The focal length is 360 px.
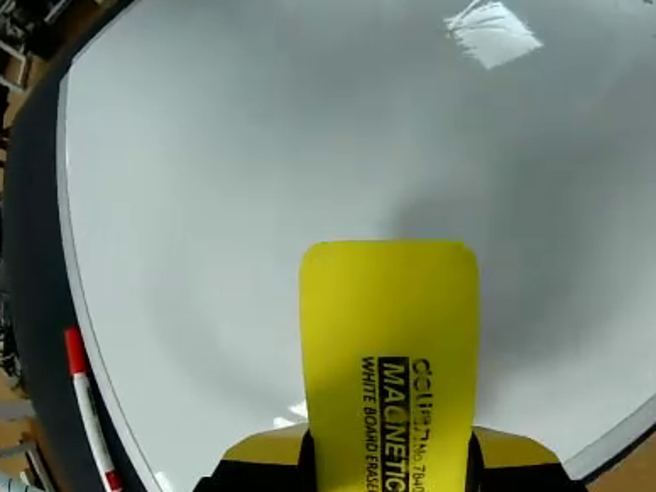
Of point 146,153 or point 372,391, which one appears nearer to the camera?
point 372,391

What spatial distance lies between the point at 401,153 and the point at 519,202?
0.231 ft

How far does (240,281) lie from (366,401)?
0.420 feet

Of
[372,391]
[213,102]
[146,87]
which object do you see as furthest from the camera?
[146,87]

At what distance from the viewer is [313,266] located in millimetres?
100

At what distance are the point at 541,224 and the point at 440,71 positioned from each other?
112 millimetres

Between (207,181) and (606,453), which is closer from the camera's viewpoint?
(606,453)

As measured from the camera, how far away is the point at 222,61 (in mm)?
245

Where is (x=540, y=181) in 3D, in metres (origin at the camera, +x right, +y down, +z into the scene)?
(0.114, -0.038, 0.168)

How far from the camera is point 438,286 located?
0.305 ft

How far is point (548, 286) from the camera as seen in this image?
15.7 centimetres

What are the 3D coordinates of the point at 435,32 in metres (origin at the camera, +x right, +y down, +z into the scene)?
(0.065, -0.146, 0.202)

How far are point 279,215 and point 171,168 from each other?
0.326 ft

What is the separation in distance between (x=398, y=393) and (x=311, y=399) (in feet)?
0.082

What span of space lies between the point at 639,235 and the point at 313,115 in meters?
0.209

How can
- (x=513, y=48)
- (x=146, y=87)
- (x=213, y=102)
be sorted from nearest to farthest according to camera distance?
(x=513, y=48) < (x=213, y=102) < (x=146, y=87)

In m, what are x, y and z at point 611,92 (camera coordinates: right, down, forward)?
(0.178, -0.109, 0.163)

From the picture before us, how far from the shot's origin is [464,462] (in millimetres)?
85

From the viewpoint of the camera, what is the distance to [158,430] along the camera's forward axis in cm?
20.3

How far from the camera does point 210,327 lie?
0.203m

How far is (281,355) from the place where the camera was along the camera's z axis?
0.188 metres

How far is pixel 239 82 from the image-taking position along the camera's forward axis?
9.23 inches
